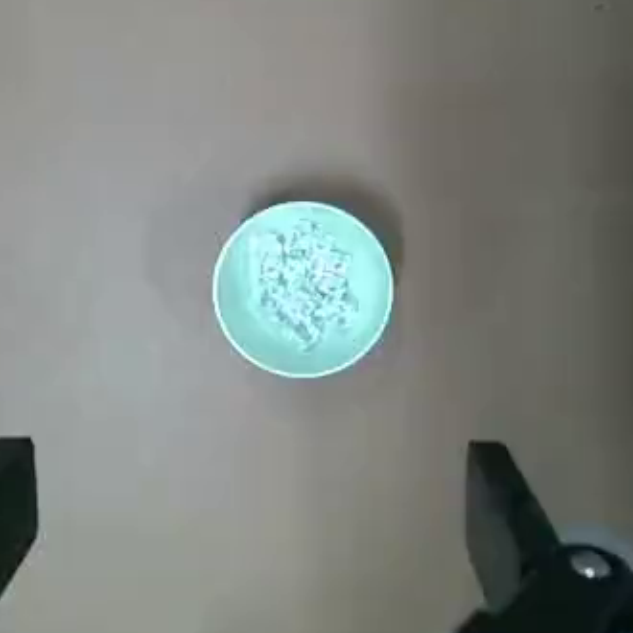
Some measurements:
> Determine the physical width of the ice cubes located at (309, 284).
7.5 cm
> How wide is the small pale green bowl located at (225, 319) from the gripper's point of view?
13.8 cm
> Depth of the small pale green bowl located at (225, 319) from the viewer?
56.9 cm
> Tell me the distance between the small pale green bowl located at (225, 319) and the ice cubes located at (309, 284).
7.4 cm
